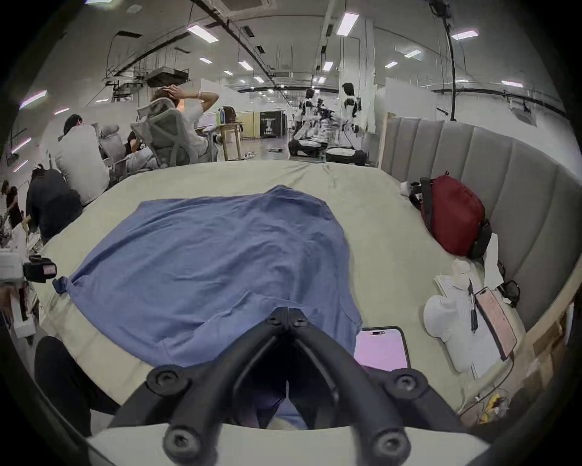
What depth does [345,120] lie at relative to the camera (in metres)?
2.312

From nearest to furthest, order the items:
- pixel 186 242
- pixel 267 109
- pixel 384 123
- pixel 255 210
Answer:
pixel 186 242 → pixel 255 210 → pixel 384 123 → pixel 267 109

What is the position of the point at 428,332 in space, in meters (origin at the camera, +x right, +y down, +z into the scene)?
(0.201, 0.145, 0.172)

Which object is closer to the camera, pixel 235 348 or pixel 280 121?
pixel 235 348

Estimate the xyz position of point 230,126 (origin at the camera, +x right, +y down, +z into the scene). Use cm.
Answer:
(-73.7, -130.8, 176.8)

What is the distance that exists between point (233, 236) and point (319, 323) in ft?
0.785

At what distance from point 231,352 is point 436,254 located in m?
0.451

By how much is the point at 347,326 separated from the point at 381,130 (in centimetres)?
330.9

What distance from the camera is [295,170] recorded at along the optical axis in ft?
2.602

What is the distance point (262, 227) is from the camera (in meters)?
0.368

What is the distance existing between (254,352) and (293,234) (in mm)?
284

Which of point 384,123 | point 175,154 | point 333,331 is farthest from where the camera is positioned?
point 175,154

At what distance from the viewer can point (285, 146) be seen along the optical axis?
15.253 feet

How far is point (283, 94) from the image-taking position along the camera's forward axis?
18.552 ft

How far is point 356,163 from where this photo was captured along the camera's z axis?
2.622 metres

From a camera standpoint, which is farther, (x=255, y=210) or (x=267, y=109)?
(x=267, y=109)

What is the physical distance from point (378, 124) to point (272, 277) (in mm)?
3516

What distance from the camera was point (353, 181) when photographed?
0.694 m

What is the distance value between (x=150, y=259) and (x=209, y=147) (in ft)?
4.792

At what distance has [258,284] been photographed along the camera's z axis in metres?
0.251

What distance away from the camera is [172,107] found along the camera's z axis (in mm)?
769

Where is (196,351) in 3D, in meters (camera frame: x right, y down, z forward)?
(-0.111, 0.138, 0.151)
